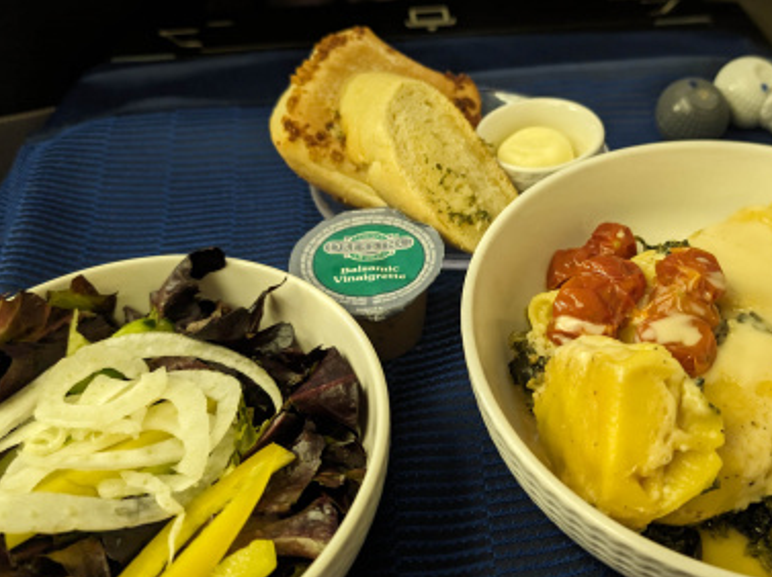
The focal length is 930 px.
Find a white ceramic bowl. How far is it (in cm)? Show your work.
Position in the image: (543, 117)
Opposite edges: (478, 134), (603, 131)
Apparent size = √((603 − 478)² + (134 − 131)²) = 125 px
Physical size ≈ 4.9 cm
Depth = focal length × physical size ÷ apparent size = 930 × 4.9 ÷ 125 = 36.5 cm
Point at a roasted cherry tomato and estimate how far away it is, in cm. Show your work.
Position in the image: (596, 299)
Opposite edges: (549, 336), (637, 267)
Apparent size = √((637 − 549)² + (336 − 267)²) = 112 px
Physical size ≈ 3.2 cm
Depth = focal length × physical size ÷ apparent size = 930 × 3.2 ÷ 112 = 26.6 cm
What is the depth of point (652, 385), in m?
0.225
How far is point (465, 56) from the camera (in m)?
0.442
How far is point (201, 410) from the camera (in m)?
0.234
